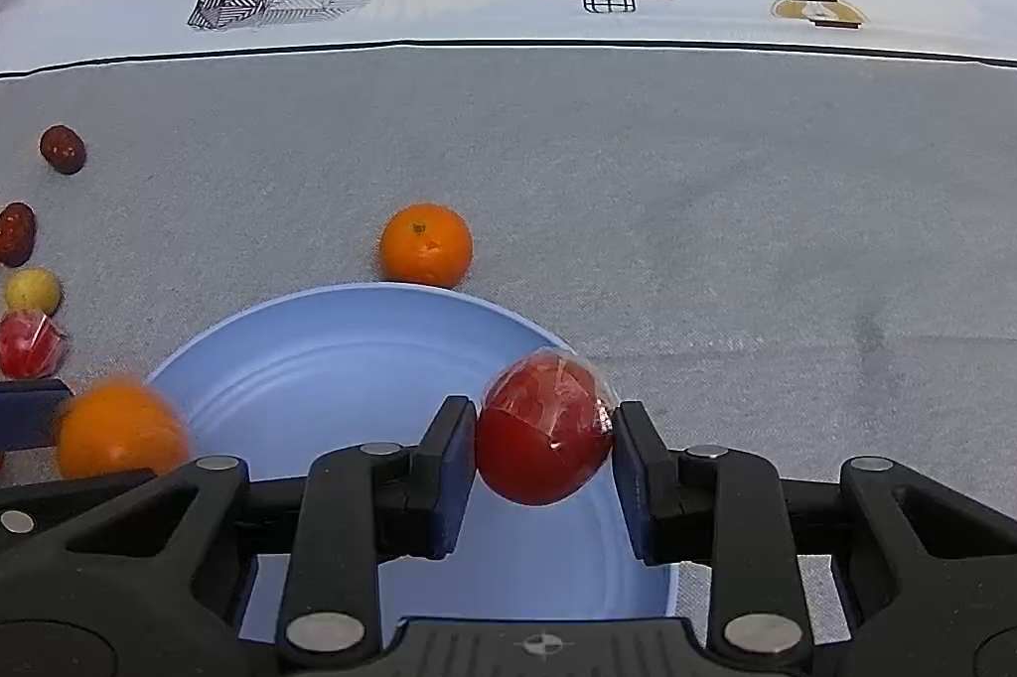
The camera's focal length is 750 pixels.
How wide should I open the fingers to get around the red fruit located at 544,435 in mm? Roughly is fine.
30
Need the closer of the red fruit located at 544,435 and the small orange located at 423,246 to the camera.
red fruit
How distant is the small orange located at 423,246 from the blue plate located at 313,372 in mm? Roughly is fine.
66
